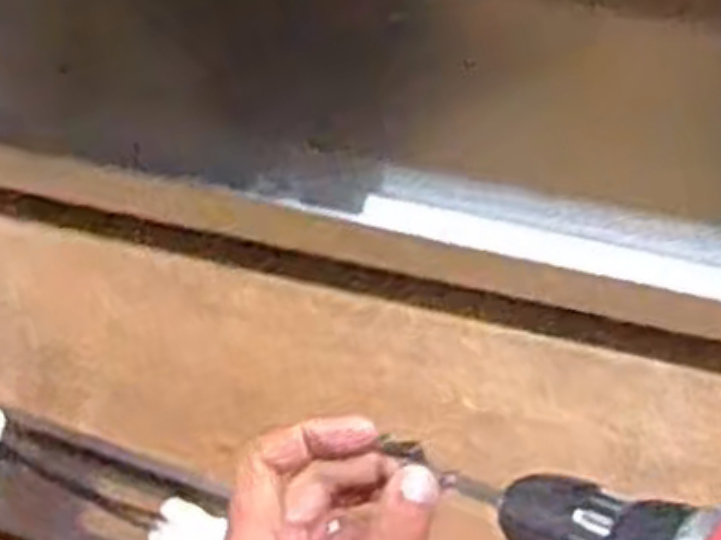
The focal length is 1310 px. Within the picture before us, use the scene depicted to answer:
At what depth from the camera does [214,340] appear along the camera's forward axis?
0.812m

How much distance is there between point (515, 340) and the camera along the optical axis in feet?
2.656

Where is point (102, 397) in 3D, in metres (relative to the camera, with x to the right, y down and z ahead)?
(-0.159, 0.079, 0.802)

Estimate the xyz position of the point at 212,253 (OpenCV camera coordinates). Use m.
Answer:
(-0.093, -0.010, 0.822)

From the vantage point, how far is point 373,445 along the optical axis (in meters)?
0.525

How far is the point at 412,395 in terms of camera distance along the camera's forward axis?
81.4 cm

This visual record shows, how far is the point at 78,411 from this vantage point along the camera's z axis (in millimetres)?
799

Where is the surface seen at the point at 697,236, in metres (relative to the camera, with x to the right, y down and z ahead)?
(0.208, -0.020, 0.811)

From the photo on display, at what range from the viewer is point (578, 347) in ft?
2.650

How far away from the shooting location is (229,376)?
81.0 cm

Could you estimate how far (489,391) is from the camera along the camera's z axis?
812 mm

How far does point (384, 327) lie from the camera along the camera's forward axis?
0.816m
